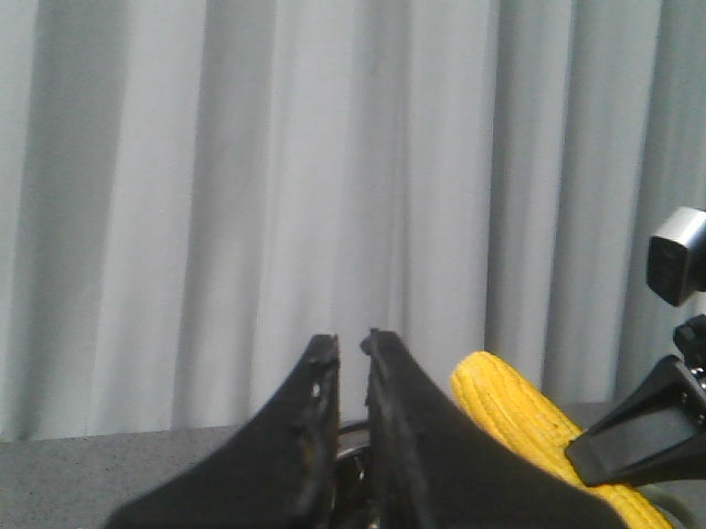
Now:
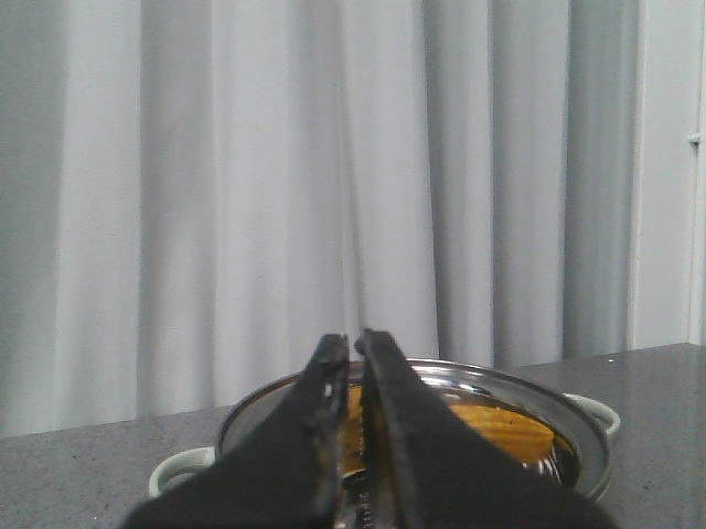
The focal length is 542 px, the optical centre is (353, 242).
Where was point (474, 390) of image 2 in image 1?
hidden
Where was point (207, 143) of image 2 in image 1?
[257, 154]
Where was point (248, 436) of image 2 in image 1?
on the gripper
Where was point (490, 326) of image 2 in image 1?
[539, 358]
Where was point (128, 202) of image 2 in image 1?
[174, 211]
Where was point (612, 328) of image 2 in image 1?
hidden
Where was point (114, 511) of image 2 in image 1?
out of view
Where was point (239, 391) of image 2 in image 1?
hidden
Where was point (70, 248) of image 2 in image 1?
[114, 255]
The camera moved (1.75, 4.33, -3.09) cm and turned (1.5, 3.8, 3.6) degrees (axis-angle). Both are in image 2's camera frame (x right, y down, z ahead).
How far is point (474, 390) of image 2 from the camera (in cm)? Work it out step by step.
Match in image 1: hidden, so can't triangulate
Estimated depth ≈ 45.1 cm
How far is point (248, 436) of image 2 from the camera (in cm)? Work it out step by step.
Match in image 1: it moves with the camera, so can't triangulate
Estimated depth ≈ 7.3 cm
